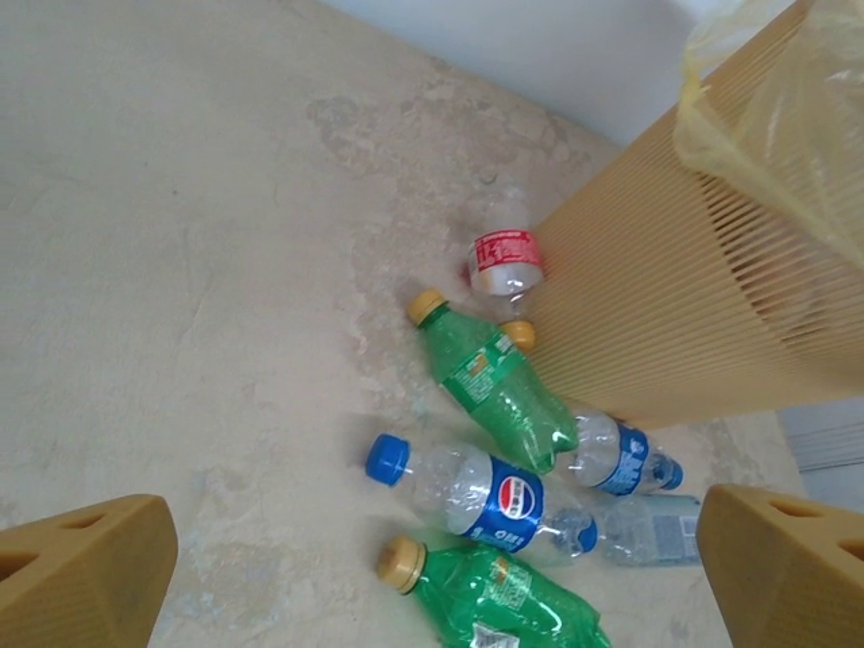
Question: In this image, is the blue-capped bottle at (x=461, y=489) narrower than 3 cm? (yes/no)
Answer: no

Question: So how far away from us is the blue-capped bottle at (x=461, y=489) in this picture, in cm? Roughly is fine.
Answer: 33 cm

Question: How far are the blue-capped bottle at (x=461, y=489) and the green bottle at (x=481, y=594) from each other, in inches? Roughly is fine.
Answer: 3 in

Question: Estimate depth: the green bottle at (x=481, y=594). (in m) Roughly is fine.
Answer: 0.33 m

